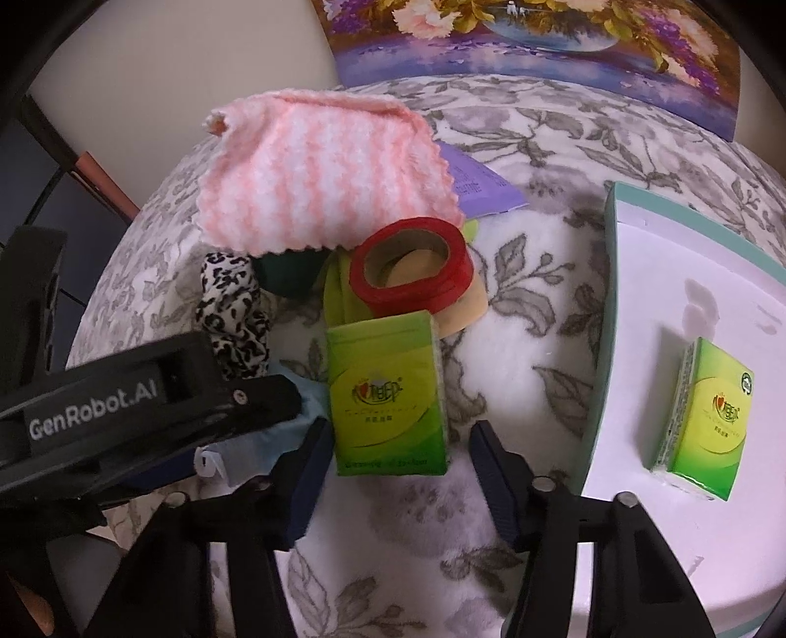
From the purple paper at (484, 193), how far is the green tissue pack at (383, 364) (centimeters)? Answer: Roughly 12 centimeters
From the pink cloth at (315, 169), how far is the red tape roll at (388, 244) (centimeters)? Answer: Roughly 6 centimeters
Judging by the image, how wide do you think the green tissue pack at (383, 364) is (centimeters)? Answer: Roughly 4 centimeters
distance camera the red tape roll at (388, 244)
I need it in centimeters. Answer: Roughly 15 centimeters
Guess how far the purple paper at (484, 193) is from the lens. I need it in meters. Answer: Roughly 0.15 meters
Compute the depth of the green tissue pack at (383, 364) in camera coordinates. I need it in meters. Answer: Roughly 0.12 meters
